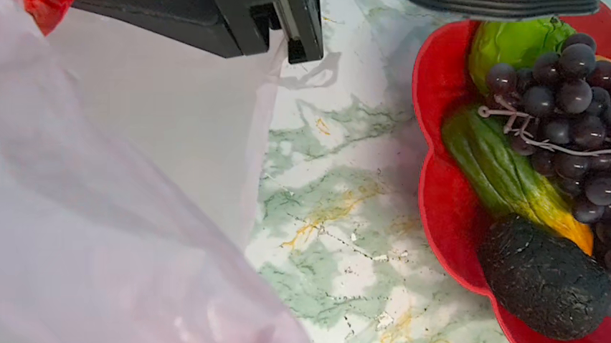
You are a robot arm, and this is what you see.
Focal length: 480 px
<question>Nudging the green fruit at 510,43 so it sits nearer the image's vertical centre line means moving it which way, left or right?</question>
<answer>left</answer>
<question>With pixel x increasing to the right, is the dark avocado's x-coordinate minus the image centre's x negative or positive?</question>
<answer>positive</answer>
